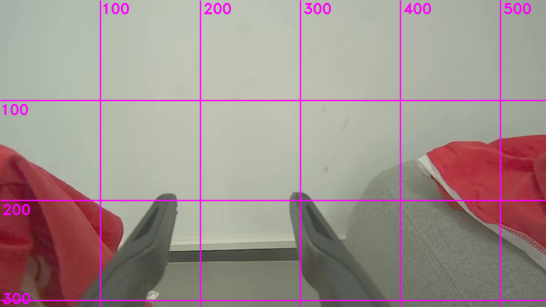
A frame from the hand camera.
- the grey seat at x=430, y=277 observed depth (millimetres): 276
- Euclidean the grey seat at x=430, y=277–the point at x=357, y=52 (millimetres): 370
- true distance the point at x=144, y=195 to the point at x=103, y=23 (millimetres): 344
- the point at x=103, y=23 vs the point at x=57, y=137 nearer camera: point at x=103, y=23
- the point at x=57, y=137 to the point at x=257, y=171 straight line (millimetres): 435
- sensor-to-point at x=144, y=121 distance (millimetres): 561
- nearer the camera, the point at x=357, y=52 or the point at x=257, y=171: point at x=357, y=52
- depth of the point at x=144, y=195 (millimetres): 625
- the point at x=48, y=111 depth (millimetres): 554
